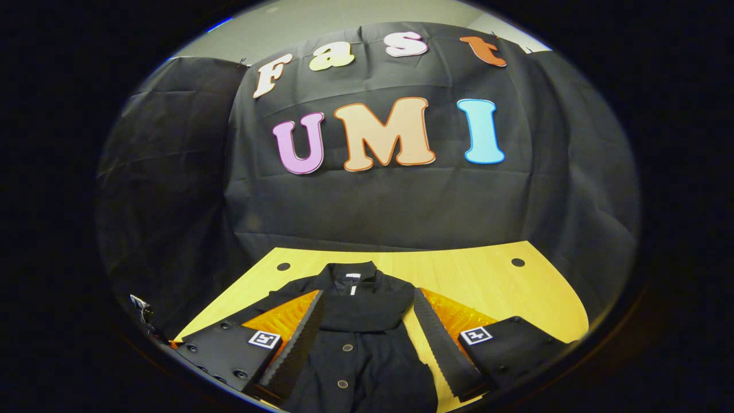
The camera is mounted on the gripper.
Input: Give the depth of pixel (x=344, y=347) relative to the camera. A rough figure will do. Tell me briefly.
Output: Maybe 11 inches.
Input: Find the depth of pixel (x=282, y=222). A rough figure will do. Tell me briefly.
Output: Approximately 35 inches.
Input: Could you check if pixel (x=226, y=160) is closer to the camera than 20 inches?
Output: No.
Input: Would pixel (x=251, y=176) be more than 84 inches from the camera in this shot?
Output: No.
